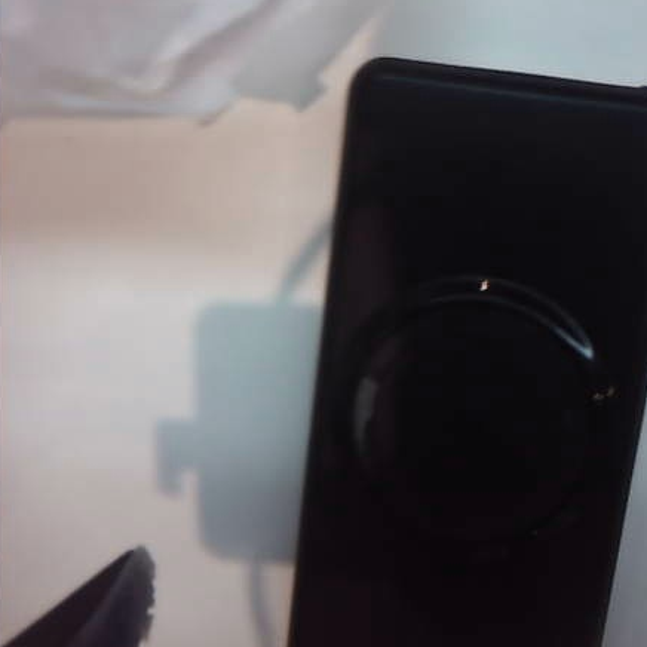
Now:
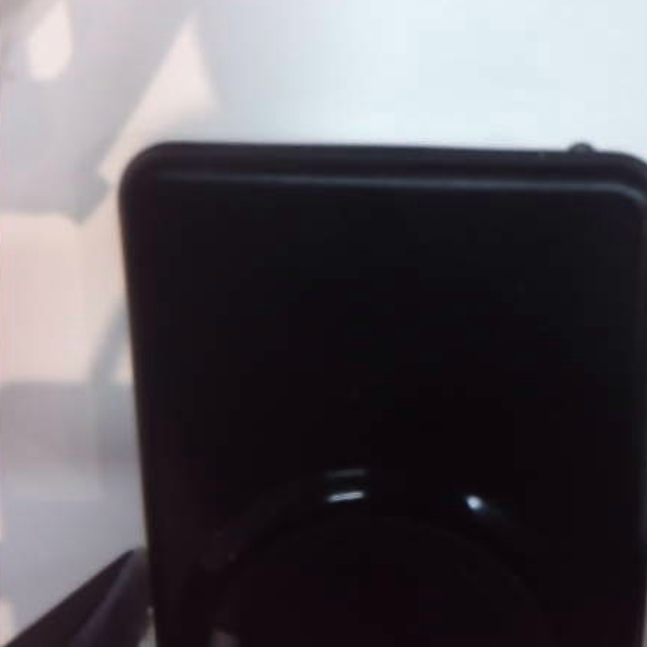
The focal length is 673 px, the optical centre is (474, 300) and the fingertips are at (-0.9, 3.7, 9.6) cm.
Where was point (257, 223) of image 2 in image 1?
[437, 110]
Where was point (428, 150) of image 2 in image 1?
[550, 75]
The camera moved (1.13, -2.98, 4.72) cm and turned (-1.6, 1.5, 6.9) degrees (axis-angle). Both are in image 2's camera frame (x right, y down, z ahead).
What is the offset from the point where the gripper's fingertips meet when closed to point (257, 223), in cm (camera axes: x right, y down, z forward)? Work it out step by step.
Match in image 1: (437, 110)
Lens distortion: small
Corrected for the turn = (437, 110) rotated by (1.6, -1.5, -6.9) degrees = (395, 96)
Disparity in x = 395 - 257 = 138 px
Pixels from centre = 395 - 474 = -79 px
Depth = (focal length * move right - pixels from centre * move ahead) / disparity = (673 * 1.13 - (-79) * 4.72) / 138 = (760.49 - (-372.88)) / 138 = 1133.37 / 138 = 8.2 cm
Right of the camera = (x - centre x) * depth / focal length = (257 - 474) * 8.2 / 673 = -2.6 cm
Down from the camera = (y - centre y) * depth / focal length = (223 - 300) * 8.2 / 673 = -0.9 cm
From the fingertips = (right, down, depth) - fingertips = (-2.6, -0.9, 8.2) - (-0.9, 3.7, 9.6) = (-1.7, -4.6, -1.4) cm
Is that point where the fingertips would close? no
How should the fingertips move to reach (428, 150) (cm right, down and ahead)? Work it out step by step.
Match in image 1: (550, 75)
Lens distortion: small
Corrected for the turn = (550, 75) rotated by (1.6, -1.5, -6.9) degrees = (504, 48)
Disparity in y = 48 - 150 = -102 px
Pixels from centre = 48 - 300 = -252 px
Depth = (focal length * move down - pixels from centre * move ahead) / disparity = (673 * (-2.98) - (-252) * 4.72) / (-102) = (-2005.54 - (-1189.44)) / (-102) = -816.1 / (-102) = 8.0 cm
Right of the camera = (x - centre x) * depth / focal length = (428 - 474) * 8.0 / 673 = -0.5 cm
Down from the camera = (y - centre y) * depth / focal length = (150 - 300) * 8.0 / 673 = -1.8 cm
From the fingertips = (right, down, depth) - fingertips = (-0.5, -1.8, 8.0) - (-0.9, 3.7, 9.6) = (0.4, -5.5, -1.6) cm
Is that point where the fingertips would close? no
